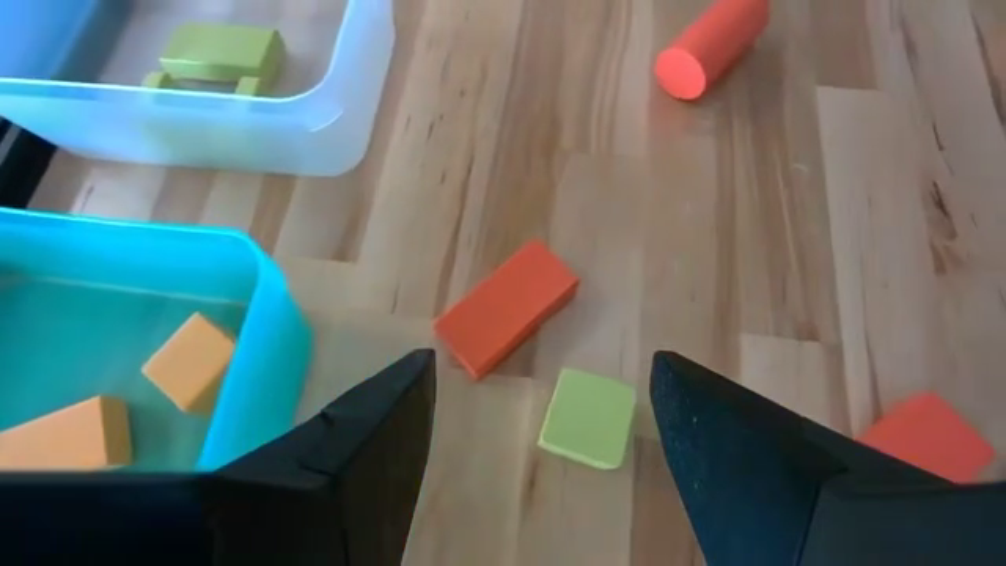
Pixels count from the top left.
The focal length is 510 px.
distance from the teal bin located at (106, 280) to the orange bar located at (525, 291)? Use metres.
0.203 m
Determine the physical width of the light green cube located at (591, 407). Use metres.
0.030 m
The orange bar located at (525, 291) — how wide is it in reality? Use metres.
0.031 m
